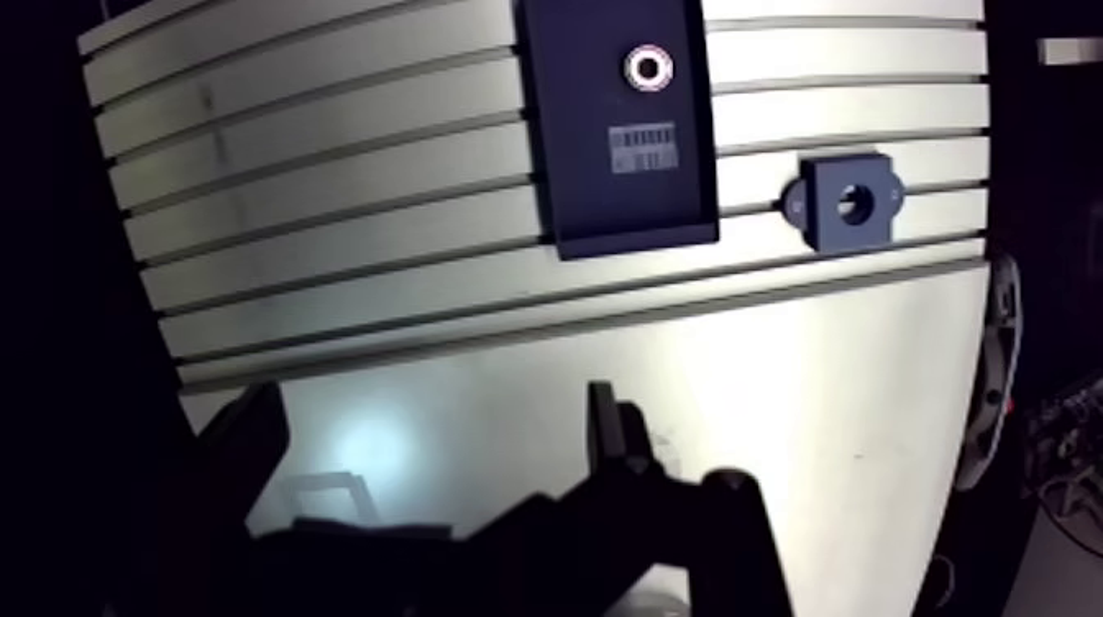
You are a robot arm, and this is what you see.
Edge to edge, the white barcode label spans 4 centimetres.
